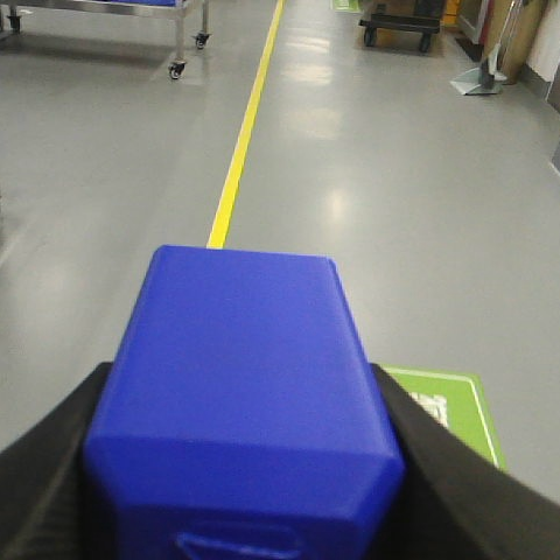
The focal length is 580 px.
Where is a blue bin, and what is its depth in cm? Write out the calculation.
Position in the image: (239, 440)
Edge pixels: (99, 403), (382, 403)
Span in the image = 382 - 99 = 283 px
Actual span: about 4.7 cm
Depth = focal length * actual span / span in the image = 580 * 4.7 / 283 = 9.6 cm
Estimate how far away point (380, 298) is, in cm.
179.2
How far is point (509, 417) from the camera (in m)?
1.42
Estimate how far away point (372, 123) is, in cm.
302.4
